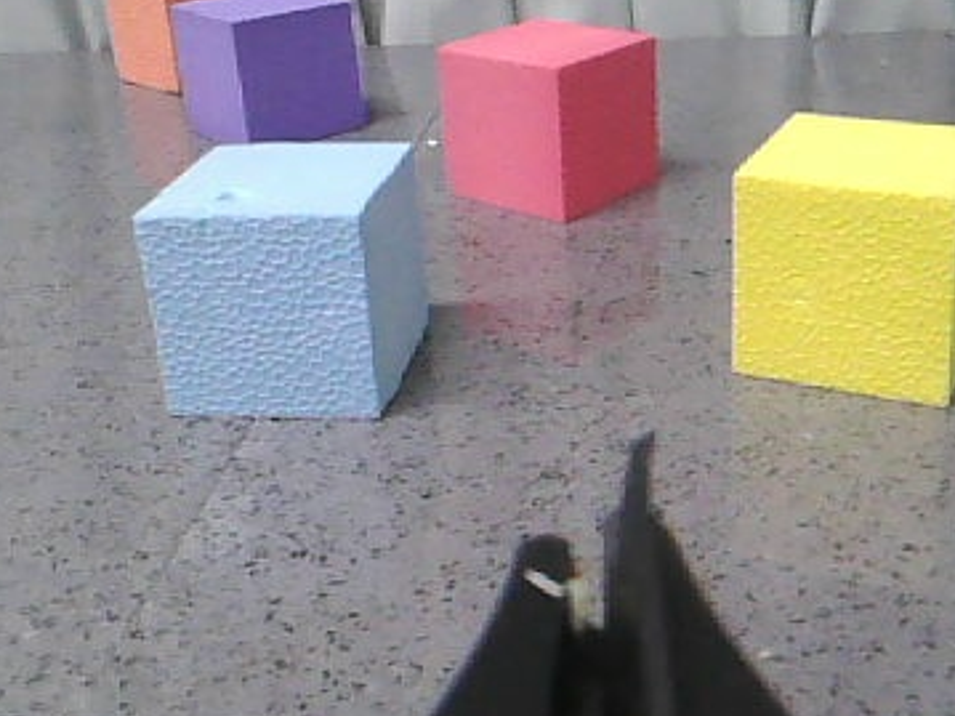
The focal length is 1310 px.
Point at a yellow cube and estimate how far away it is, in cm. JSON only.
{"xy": [863, 216], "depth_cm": 33.6}
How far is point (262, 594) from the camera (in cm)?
28.5
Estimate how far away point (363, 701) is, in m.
0.25
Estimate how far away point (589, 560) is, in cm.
10.6
